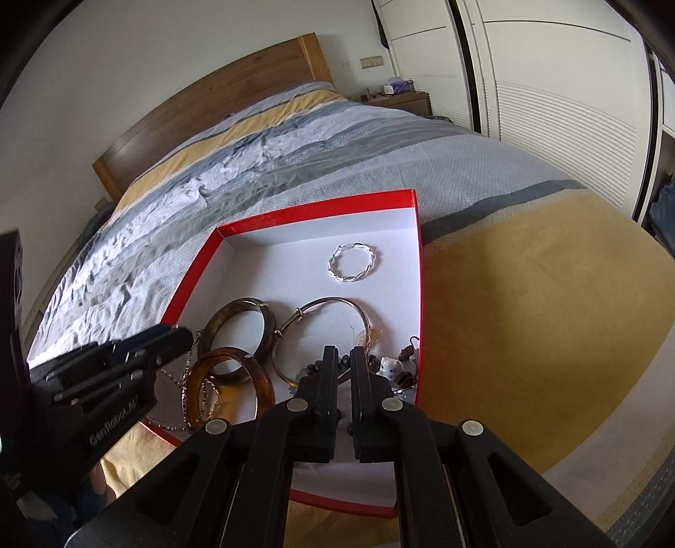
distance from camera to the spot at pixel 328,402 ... 78 millimeters
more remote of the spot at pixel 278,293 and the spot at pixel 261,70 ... The spot at pixel 261,70
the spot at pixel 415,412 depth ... 70 millimeters
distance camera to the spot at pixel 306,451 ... 61 millimeters
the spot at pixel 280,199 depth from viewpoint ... 317 millimeters
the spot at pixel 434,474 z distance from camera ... 45 millimeters
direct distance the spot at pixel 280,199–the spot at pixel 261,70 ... 1569 millimeters
